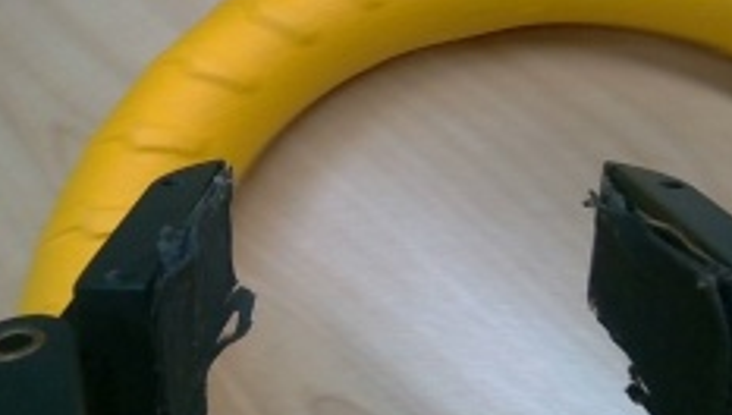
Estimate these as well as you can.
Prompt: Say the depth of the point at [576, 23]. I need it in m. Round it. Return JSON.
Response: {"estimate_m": 0.22}

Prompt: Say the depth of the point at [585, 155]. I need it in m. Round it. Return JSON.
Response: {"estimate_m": 0.21}

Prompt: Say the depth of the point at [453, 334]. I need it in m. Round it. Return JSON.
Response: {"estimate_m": 0.19}

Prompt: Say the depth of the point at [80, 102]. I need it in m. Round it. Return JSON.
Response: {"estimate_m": 0.23}

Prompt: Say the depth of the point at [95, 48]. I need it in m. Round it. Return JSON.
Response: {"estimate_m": 0.25}

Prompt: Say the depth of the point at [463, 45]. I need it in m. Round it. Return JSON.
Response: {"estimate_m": 0.23}

